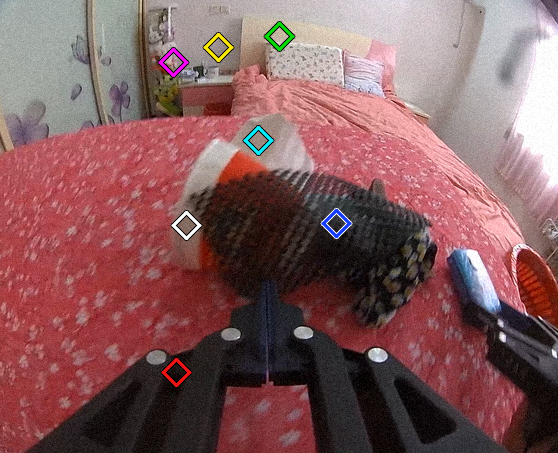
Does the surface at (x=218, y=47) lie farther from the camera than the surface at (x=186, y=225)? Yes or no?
Yes

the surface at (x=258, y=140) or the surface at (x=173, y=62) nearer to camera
The surface at (x=258, y=140), I think.

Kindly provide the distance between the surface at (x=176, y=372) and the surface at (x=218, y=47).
I'd say 220.4 centimeters.

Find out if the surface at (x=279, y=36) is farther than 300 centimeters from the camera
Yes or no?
No

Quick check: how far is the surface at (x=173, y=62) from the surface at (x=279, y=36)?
I'd say 88.7 centimeters.

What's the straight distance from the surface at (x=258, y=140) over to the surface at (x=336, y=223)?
Roughly 11.1 centimeters.

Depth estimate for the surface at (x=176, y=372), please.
Close to 6.2 centimeters.

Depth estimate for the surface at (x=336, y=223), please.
13.9 centimeters or so.

